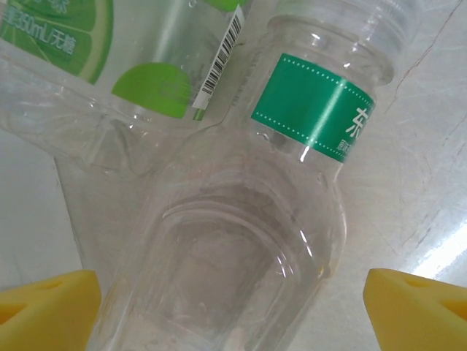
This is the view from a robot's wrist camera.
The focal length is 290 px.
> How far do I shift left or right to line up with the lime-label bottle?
left: 2.2 cm
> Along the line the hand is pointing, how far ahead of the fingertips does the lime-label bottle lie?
0.9 cm
